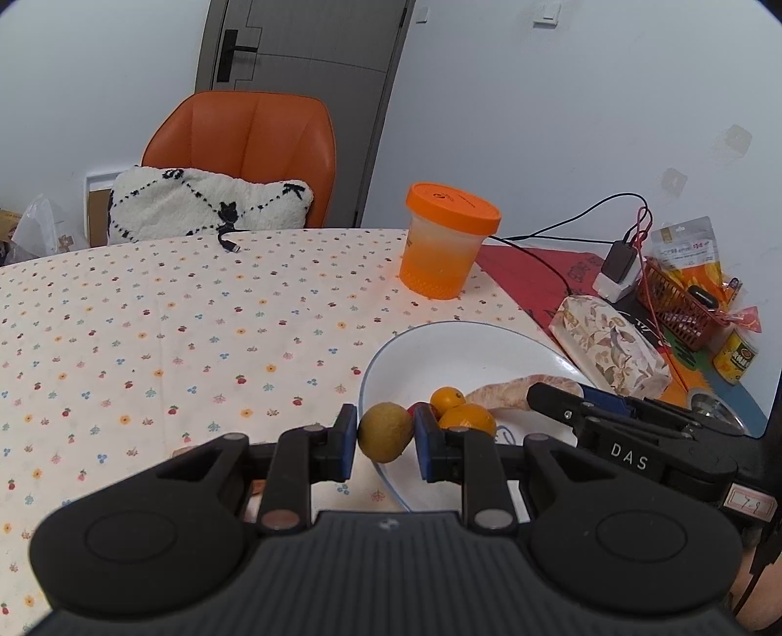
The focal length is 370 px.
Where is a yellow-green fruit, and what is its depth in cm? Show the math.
Position in the image: (386, 424)
Edge pixels: (366, 456), (402, 407)
Span in the image = sqrt((402 - 366)^2 + (456 - 407)^2) = 61 px
Real span ≈ 2.5 cm
Distance = focal length * real span / span in the image = 370 * 2.5 / 61 = 15.2 cm
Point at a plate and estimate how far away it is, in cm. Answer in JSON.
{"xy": [460, 354], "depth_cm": 29.4}
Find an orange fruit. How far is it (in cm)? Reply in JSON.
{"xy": [470, 416], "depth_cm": 21.6}
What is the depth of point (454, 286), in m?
0.398
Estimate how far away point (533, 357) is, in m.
0.297
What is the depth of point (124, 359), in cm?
22.9
